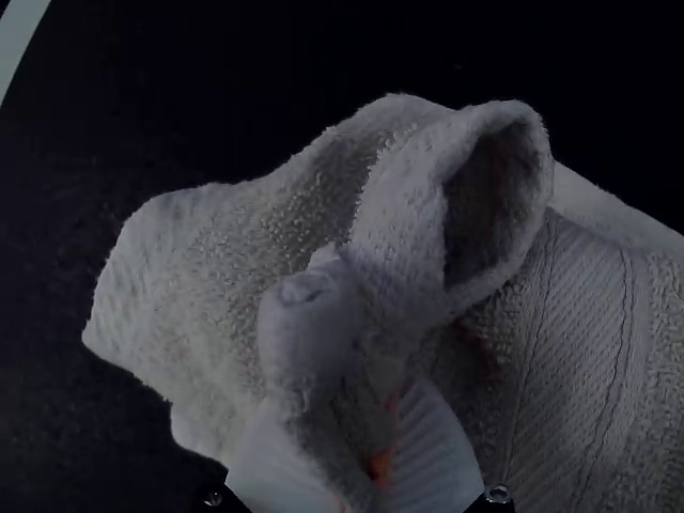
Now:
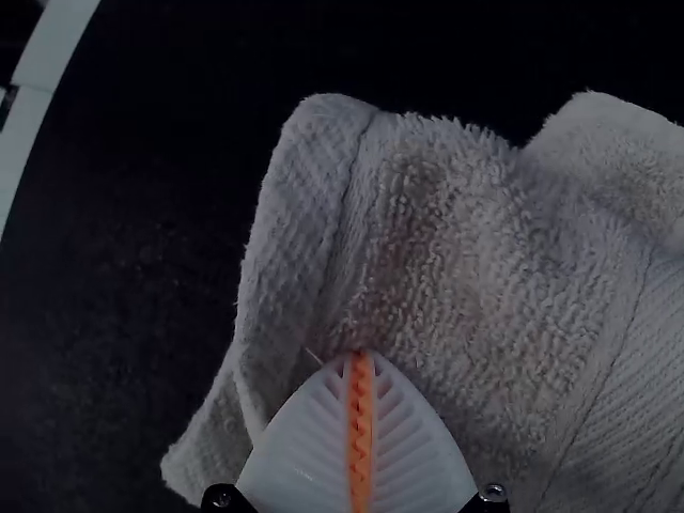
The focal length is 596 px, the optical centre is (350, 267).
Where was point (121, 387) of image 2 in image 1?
[45, 363]
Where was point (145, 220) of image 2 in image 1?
[61, 222]
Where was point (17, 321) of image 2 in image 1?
out of view
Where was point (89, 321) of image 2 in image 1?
[21, 311]
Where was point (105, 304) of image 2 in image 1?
[33, 295]
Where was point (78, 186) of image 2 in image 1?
[12, 199]
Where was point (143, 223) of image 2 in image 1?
[60, 225]
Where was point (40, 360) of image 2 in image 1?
out of view
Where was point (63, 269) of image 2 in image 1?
[1, 270]
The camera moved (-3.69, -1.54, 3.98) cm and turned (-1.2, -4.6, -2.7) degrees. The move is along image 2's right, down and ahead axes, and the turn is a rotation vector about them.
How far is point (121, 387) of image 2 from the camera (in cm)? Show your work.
Match in image 1: (45, 363)
Lens distortion: too large to triangulate
Depth by eye ≈ 23.3 cm
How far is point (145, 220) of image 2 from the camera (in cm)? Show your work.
Match in image 1: (61, 222)
Lens distortion: too large to triangulate
Depth by eye ≈ 24.1 cm
